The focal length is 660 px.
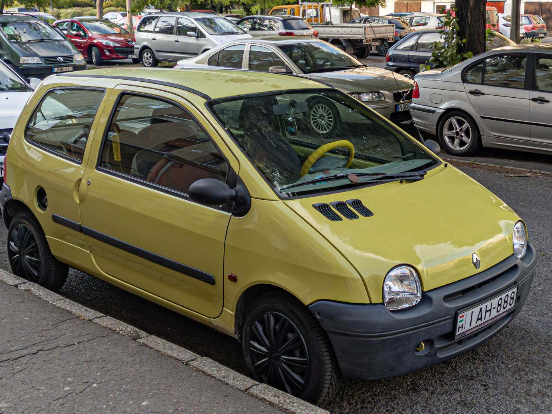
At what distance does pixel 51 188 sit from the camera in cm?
449

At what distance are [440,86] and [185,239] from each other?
6.88 metres

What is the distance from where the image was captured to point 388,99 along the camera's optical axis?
34.6 ft

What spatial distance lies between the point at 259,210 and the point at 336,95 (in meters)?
1.54

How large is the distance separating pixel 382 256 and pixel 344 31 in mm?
24775

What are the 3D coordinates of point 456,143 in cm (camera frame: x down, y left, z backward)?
(-91, -262, -959)

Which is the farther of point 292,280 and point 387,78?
point 387,78

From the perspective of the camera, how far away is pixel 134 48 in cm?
2284

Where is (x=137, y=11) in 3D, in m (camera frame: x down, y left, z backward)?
(-10.61, 7.52, -36.06)

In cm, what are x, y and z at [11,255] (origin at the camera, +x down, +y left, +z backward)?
(37, 202, -509)

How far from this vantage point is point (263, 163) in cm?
361

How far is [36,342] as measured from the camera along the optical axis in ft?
12.7

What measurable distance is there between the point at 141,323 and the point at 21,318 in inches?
30.3

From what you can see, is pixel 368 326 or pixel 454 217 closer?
pixel 368 326

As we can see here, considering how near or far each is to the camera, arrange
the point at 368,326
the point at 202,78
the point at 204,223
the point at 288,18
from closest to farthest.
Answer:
the point at 368,326, the point at 204,223, the point at 202,78, the point at 288,18

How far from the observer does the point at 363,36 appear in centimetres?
2611

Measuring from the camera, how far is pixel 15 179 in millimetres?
4862

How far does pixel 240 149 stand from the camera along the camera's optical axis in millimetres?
3595

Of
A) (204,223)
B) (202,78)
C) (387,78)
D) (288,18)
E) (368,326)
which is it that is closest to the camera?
(368,326)

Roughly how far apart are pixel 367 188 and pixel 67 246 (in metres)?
2.12

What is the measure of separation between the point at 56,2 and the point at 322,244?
52.8 meters

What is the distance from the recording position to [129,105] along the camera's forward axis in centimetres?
419

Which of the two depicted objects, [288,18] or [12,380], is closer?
[12,380]
